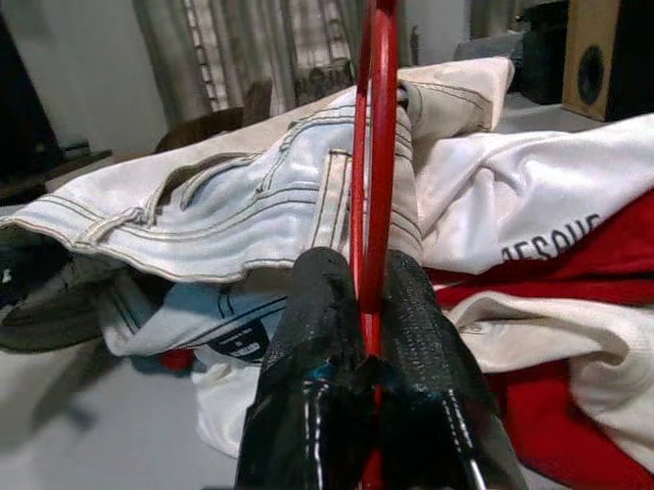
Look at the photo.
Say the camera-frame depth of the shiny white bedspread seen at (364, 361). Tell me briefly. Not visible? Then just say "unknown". unknown
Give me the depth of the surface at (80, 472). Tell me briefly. Its depth is about 23.8 centimetres.
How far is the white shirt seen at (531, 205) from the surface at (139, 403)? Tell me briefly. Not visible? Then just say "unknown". Straight line: 27.4 centimetres.
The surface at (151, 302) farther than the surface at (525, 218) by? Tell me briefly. Around 10.2 centimetres deeper.
